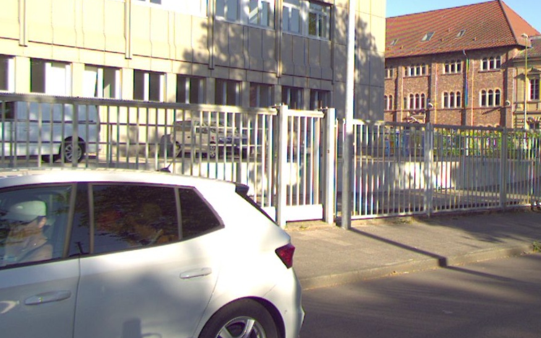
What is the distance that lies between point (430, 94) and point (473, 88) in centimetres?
563

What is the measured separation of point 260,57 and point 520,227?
24.7 meters

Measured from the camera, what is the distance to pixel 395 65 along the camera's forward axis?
6937 centimetres

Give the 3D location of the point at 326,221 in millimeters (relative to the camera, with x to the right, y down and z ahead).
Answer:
(1024, 899, 11038)

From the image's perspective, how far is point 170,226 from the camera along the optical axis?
161 inches

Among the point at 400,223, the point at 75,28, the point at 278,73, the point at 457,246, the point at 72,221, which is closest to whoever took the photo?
the point at 72,221

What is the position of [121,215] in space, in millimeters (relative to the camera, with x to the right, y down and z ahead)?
(-976, 293, 4169)

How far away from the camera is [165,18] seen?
30.6m

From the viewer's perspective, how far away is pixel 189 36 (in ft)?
103

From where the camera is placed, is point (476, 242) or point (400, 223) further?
point (400, 223)

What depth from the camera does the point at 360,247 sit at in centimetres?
909

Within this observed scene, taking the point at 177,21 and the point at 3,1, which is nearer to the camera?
the point at 3,1

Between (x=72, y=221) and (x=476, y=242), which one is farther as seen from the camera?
(x=476, y=242)

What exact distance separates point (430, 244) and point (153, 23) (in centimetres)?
2357

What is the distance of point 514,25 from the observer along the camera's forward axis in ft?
196

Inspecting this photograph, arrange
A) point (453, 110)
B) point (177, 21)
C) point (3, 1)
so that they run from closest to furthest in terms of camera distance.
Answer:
point (3, 1), point (177, 21), point (453, 110)

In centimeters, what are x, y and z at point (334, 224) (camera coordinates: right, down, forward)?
(115, 95, 1086)

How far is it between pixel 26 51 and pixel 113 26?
4.13m

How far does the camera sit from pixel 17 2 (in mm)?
26078

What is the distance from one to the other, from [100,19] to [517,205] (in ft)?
69.0

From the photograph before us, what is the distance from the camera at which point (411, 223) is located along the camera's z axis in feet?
37.6

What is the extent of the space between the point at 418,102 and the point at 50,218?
68.5 meters

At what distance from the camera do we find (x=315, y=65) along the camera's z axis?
3723 centimetres
